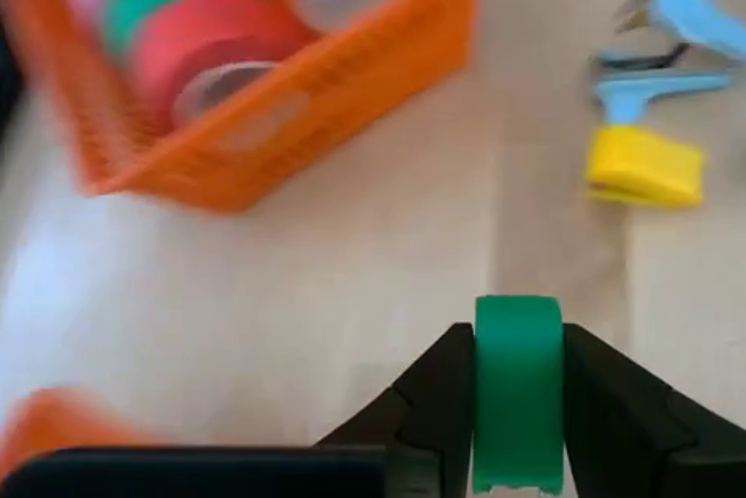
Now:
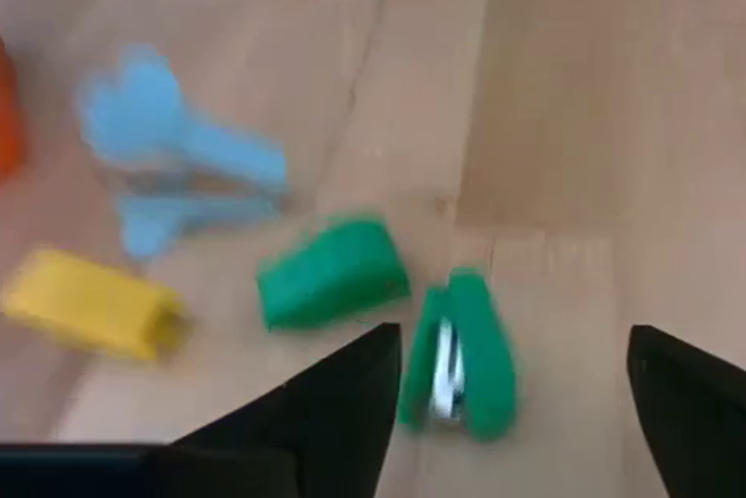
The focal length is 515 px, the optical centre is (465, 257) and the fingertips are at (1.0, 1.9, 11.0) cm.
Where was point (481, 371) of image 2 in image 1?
out of view
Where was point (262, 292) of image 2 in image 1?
out of view
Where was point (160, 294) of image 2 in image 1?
[701, 155]
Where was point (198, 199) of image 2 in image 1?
[670, 77]
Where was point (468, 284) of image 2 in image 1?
out of view
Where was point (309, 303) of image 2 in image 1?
out of view
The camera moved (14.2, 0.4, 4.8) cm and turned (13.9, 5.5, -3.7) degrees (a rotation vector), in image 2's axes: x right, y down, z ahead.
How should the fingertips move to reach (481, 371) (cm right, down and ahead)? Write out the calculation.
Match in image 1: out of view, so can't triangulate
Depth by eye ≈ 11.3 cm
Right of the camera = (x - centre x) · depth / focal length = (481 - 465) · 11.3 / 515 = 0.4 cm
Down from the camera = (y - centre y) · depth / focal length = (371 - 257) · 11.3 / 515 = 2.5 cm
From the fingertips = (right, down, depth) - fingertips = (0.4, 2.5, 11.3) - (1.0, 1.9, 11.0) = (-0.6, 0.6, 0.3) cm
Is that point where the fingertips would close? yes
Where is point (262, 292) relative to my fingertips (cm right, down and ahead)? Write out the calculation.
Match in image 1: out of view, so can't triangulate
Depth by eye ≈ 13.1 cm
Right of the camera = (x - centre x) · depth / focal length = (262 - 465) · 13.1 / 515 = -5.2 cm
Down from the camera = (y - centre y) · depth / focal length = (292 - 257) · 13.1 / 515 = 0.9 cm
From the fingertips = (right, down, depth) - fingertips = (-5.2, 0.9, 13.1) - (1.0, 1.9, 11.0) = (-6.2, -1.0, 2.1) cm
Is that point where the fingertips would close? no
